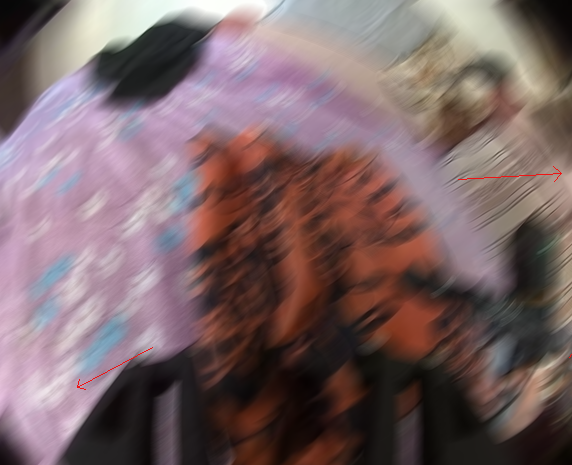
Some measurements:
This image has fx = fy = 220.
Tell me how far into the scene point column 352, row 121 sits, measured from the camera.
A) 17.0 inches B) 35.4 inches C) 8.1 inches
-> A
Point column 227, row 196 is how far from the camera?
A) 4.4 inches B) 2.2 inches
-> A
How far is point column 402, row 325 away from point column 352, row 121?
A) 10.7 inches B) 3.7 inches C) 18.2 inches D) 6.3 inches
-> C
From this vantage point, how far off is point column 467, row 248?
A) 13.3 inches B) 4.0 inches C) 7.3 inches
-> A
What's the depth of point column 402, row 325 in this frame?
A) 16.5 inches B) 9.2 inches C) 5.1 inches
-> C
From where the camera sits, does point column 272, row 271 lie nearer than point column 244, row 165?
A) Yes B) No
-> A
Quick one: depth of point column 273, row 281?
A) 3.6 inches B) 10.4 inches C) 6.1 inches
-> A
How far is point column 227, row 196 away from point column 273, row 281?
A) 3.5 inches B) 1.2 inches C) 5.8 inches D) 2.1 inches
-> D
